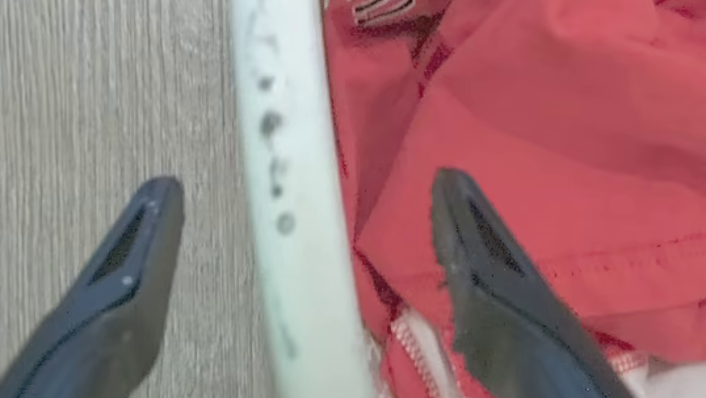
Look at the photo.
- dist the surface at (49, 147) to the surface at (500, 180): 15.9cm
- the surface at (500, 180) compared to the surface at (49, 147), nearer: the surface at (500, 180)
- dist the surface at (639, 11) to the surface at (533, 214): 6.4cm
